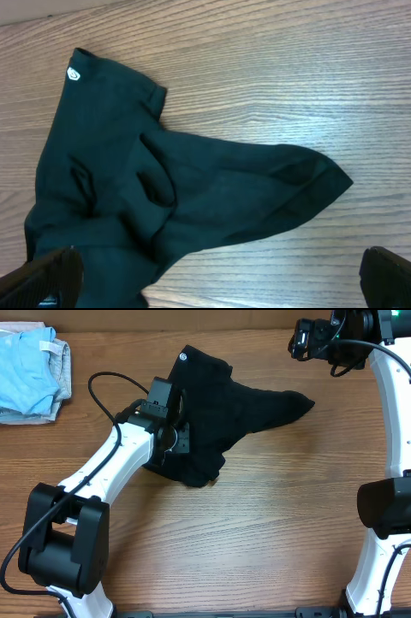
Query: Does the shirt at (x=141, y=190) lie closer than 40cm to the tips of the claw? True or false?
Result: true
